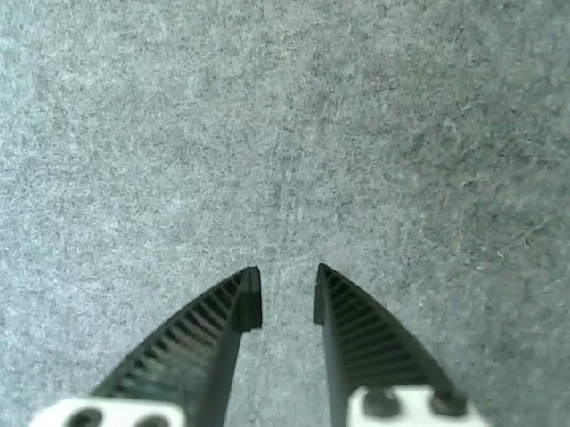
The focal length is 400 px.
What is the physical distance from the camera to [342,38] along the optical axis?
244 millimetres

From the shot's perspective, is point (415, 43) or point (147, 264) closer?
point (415, 43)

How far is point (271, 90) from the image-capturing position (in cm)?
25.0

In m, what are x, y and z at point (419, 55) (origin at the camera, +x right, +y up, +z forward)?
(0.082, 0.095, 0.242)

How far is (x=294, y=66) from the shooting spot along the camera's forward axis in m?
0.247

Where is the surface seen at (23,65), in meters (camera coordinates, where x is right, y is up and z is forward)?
(-0.168, 0.097, 0.260)

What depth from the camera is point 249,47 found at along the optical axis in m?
0.248

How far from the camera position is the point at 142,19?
0.826 ft

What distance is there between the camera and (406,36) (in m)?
0.241

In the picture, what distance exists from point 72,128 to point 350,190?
0.184 metres

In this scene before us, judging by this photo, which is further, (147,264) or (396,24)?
(147,264)

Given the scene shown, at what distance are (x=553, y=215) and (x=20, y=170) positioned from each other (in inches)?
13.42

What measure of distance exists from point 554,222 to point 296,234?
157 millimetres

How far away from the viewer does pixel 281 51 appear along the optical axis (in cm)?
24.7

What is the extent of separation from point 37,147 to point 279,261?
0.576ft

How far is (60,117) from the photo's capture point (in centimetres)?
26.2

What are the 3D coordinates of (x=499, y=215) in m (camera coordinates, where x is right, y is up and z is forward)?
(0.132, -0.001, 0.247)

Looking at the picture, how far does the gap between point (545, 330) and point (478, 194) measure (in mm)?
96

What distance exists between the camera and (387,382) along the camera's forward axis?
81 millimetres

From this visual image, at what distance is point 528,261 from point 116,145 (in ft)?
0.887
